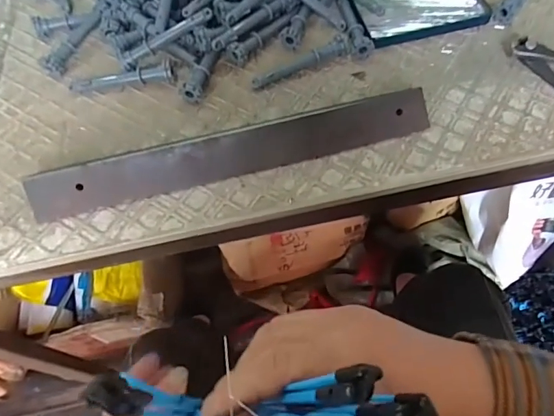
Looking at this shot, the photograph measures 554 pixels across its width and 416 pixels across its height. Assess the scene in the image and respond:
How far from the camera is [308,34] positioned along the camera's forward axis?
0.428m

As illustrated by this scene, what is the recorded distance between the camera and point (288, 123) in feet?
1.133

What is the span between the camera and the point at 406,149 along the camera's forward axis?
348 millimetres

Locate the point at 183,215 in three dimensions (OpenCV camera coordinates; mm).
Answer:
(-70, 5, 343)

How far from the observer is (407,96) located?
0.345 metres

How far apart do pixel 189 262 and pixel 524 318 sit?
2.420ft

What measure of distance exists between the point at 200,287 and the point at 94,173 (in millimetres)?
765

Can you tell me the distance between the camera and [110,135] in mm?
384

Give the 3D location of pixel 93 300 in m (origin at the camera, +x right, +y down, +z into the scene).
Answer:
(-0.356, 0.180, 0.912)

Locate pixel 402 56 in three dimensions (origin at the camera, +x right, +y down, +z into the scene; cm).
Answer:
(12.1, -14.4, 39.7)

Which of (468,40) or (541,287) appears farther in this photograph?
(541,287)

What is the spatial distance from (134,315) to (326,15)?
69.4cm

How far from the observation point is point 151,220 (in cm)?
34.5

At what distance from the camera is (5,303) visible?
960mm

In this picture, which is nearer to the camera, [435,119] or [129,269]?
[435,119]

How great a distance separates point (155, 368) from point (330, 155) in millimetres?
236

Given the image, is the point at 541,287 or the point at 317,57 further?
the point at 541,287

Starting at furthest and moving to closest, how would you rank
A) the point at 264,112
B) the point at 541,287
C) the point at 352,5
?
the point at 541,287
the point at 352,5
the point at 264,112

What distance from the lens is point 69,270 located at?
375 mm

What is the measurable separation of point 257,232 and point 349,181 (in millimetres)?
99

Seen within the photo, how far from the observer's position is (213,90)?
402mm

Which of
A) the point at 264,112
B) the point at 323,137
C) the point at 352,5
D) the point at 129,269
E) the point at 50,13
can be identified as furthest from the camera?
the point at 129,269

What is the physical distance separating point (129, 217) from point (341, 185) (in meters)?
0.166
